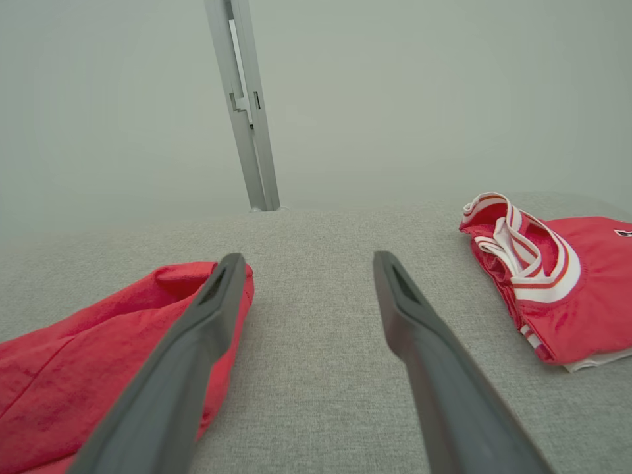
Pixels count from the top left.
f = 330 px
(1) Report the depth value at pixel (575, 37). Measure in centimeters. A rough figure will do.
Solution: About 60 cm from the camera.
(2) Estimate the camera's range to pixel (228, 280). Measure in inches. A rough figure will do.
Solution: Depth: 4 in.
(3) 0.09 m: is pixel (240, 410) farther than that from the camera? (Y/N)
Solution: Y
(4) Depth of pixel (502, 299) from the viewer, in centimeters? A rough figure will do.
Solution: Looks like 27 cm.
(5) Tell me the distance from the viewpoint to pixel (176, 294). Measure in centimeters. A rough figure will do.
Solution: It's about 23 cm away.
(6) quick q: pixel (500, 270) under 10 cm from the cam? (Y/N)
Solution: N
